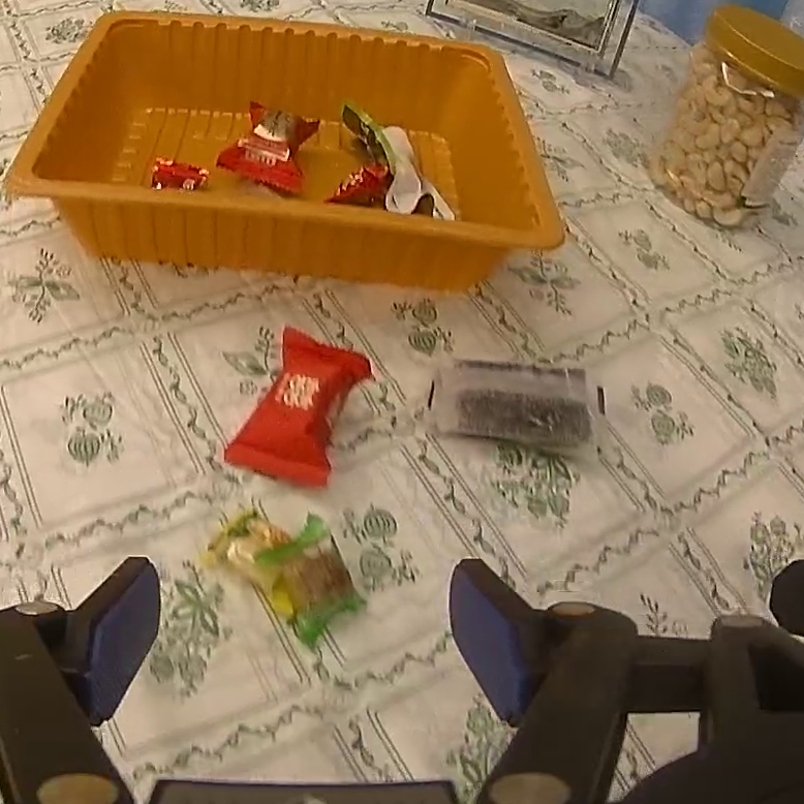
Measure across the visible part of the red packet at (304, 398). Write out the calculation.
Physical span ~ 6.3 cm
Endpoints: (271, 478), (327, 344)
Apparent span = sqrt((327 - 271)**2 + (478 - 344)**2) = 145 px
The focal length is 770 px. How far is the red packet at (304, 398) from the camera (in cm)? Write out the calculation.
Depth = focal length * physical span / apparent span = 770 * 6.3 / 145 = 33.5 cm
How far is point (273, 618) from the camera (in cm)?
28.7
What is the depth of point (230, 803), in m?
0.06
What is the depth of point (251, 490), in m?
0.32
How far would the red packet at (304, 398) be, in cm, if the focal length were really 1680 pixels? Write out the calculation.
Depth = focal length * physical span / apparent span = 1680 * 6.3 / 145 = 73.0 cm
